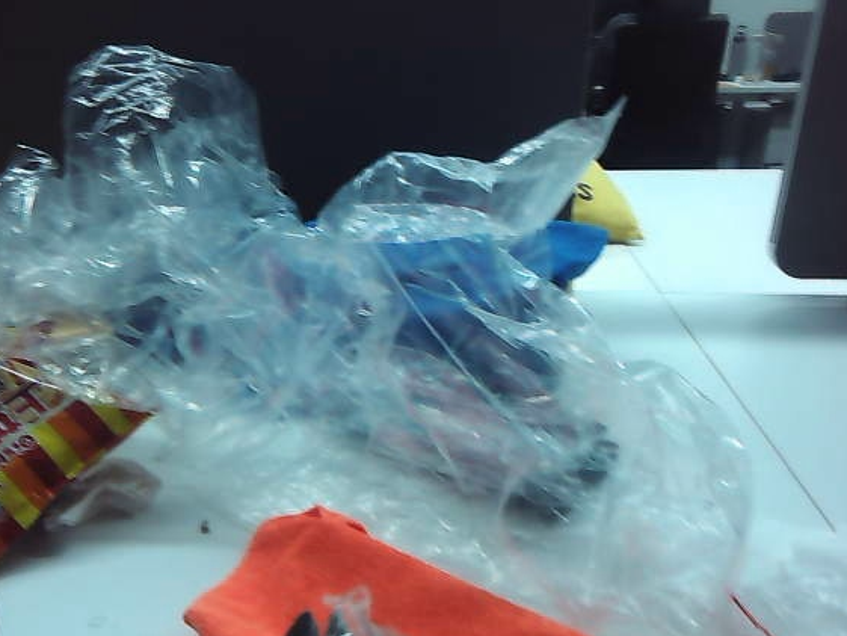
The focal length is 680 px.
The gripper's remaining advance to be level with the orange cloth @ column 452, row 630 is 13.1 cm.
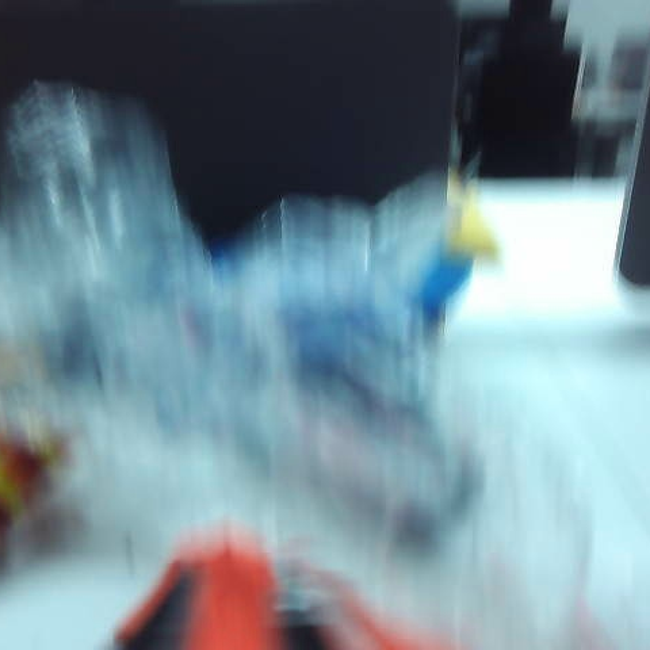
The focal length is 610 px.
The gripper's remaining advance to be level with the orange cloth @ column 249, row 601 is 15.8 cm.
